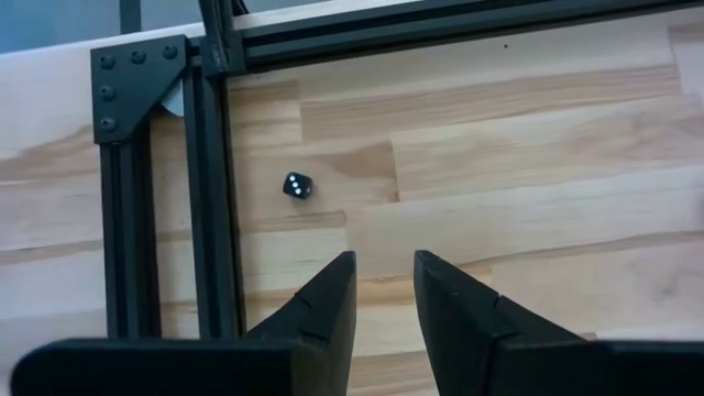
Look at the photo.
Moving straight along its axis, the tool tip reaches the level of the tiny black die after 103mm.
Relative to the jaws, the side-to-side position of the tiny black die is 44mm left.
